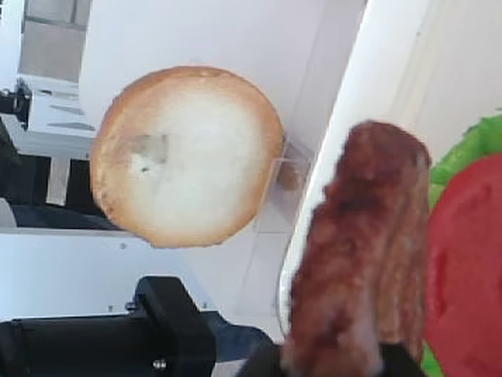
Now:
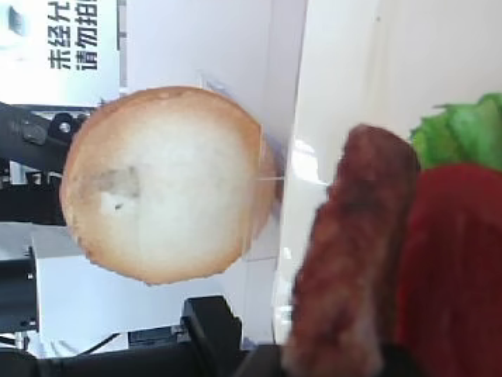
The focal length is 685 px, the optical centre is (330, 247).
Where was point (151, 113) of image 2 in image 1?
[189, 88]
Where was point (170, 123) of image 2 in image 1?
[204, 99]
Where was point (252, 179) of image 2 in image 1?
[263, 161]
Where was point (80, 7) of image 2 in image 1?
out of view
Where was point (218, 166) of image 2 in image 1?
[236, 146]
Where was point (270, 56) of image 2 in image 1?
[313, 53]
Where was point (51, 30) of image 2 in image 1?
out of view
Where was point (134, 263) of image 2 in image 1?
[147, 225]
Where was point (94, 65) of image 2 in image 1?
out of view
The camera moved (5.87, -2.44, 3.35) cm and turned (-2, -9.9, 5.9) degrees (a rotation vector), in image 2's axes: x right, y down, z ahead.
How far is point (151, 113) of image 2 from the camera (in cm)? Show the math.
Same point in image 1: (189, 88)
Lens distortion: small
With the camera's turn undone = (189, 88) rotated by (2, 9.9, -5.9) degrees = (292, 76)
Disparity in x = 292 - 151 = 141 px
Pixels from centre = 292 - 330 = -38 px
Depth = (focal length · move right - pixels from centre · move ahead) / disparity = (685 · 5.87 - (-38) · 3.35) / 141 = (4020.95 - (-127.3)) / 141 = 4148.25 / 141 = 29.4 cm
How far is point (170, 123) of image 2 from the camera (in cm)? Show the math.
Same point in image 1: (204, 99)
Lens distortion: small
With the camera's turn undone = (204, 99) rotated by (2, 9.9, -5.9) degrees = (308, 84)
Disparity in x = 308 - 170 = 138 px
Pixels from centre = 308 - 330 = -22 px
Depth = (focal length · move right - pixels from centre · move ahead) / disparity = (685 · 5.87 - (-22) · 3.35) / 138 = (4020.95 - (-73.7)) / 138 = 4094.65 / 138 = 29.7 cm
